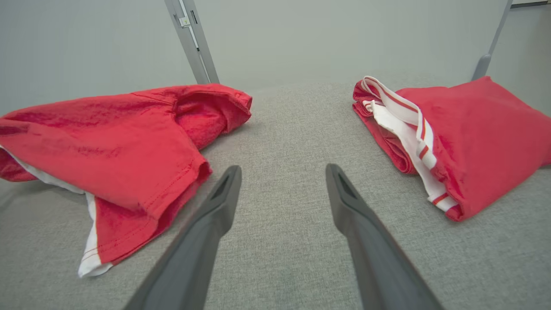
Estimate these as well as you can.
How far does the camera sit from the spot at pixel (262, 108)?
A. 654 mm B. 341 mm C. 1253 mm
B

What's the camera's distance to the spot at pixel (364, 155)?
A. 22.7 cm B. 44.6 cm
A

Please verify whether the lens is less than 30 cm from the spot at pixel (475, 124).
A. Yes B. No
A

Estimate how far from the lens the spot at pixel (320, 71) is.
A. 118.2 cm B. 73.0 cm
B

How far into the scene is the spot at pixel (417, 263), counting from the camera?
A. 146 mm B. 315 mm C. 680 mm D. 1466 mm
A

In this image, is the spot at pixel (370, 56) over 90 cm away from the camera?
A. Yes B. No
B

